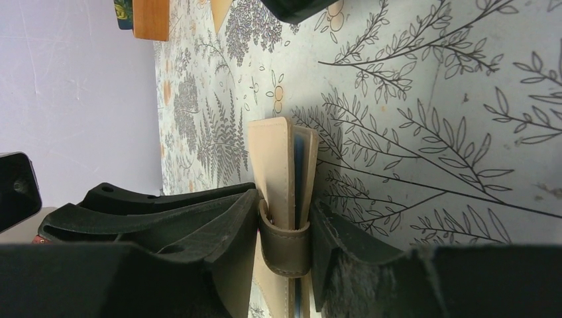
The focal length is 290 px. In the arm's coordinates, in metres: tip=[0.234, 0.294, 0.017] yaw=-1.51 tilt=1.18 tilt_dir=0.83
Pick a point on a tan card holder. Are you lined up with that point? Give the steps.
Tan card holder: at (281, 262)
Spot straight below the gripper: (282, 197)
Offset right in the image ~ 0.021 m
Offset up in the image ~ -0.022 m
Image right, in the arm's axes = (cos(yaw), sin(yaw)) = (cos(-1.51), sin(-1.51)) = (0.061, -0.998)
Image up, in the arm's axes = (-sin(yaw), cos(yaw)) = (0.998, 0.061)
Move = offset right * image right + offset up * image up = 0.021 * (0.061, -0.998) + (-0.022) * (0.998, 0.061) = (-0.021, -0.022) m
New position = tip + move = (0.234, 0.294) + (-0.021, -0.022) = (0.213, 0.272) m
Distance to move = sqrt((-0.021)**2 + (-0.022)**2) = 0.030 m
Lined up (within 0.02 m)? 0.030 >= 0.02, so no
